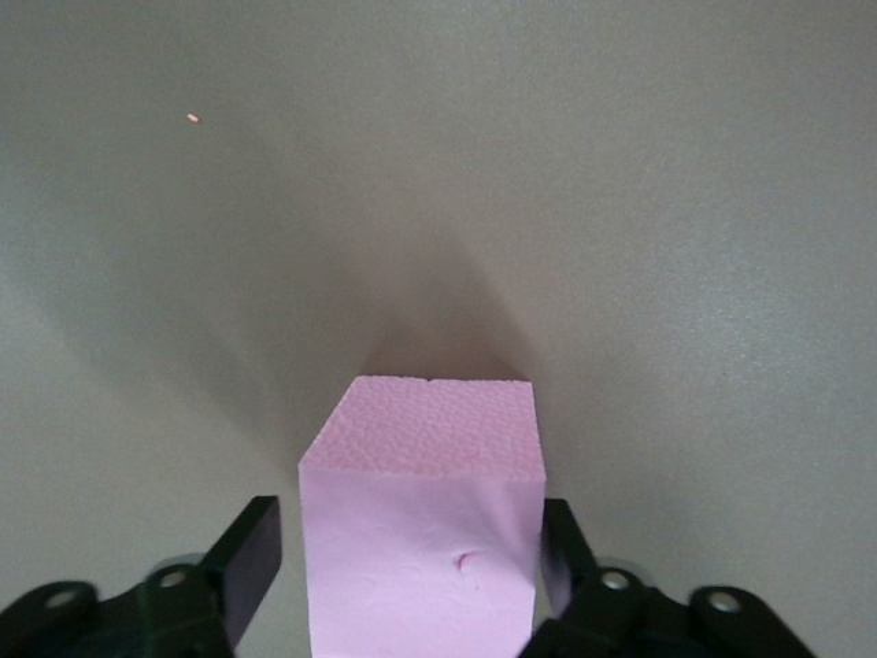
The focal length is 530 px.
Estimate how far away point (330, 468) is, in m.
0.126
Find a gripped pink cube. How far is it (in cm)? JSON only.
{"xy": [421, 473], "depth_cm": 12.4}
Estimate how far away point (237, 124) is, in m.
0.164
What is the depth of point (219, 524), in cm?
20.8
